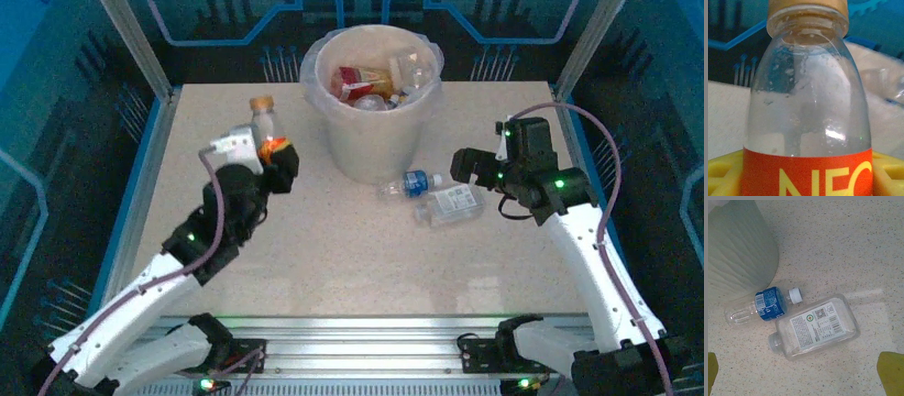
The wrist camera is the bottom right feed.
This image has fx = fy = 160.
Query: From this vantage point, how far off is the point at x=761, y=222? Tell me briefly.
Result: The camera is 29.5 cm from the point at x=761, y=222.
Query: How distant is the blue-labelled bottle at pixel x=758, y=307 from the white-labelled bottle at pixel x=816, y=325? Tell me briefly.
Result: I'd say 11.5 cm.
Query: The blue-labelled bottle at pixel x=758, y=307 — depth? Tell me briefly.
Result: It's roughly 30.5 cm from the lens.
